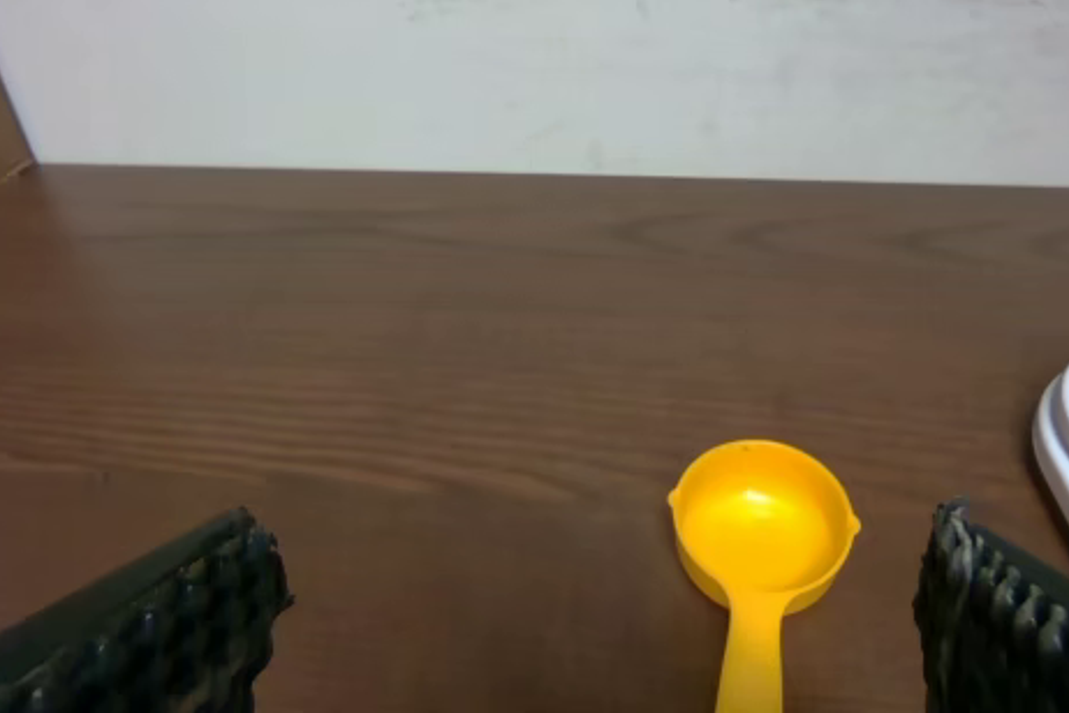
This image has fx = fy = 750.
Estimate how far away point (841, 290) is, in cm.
46.1
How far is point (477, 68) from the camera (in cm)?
58.0
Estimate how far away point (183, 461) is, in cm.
34.1
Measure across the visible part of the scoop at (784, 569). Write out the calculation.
True span ≈ 5.1 cm
Edge pixels: (702, 589), (844, 556)
Apparent span = √((844 - 702)² + (589 - 556)²) = 146 px
